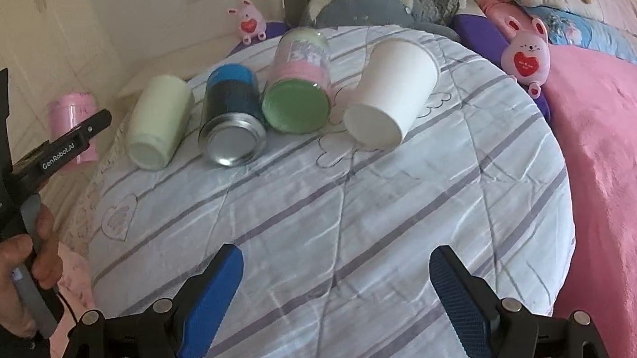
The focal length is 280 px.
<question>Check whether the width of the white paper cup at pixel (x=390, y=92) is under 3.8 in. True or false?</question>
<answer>true</answer>
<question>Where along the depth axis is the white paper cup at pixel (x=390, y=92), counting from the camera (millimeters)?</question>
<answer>I'd estimate 212 mm.</answer>
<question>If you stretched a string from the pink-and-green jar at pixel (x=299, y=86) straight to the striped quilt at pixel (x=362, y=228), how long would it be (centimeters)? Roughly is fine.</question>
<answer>Estimated: 14 cm.</answer>
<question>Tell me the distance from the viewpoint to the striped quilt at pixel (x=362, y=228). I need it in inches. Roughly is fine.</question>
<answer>It's about 8 in away.</answer>
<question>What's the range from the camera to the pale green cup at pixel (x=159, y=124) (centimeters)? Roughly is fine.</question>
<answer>Estimated at 27 cm.</answer>
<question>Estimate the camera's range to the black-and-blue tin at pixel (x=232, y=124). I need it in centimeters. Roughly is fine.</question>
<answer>Roughly 23 cm from the viewpoint.</answer>
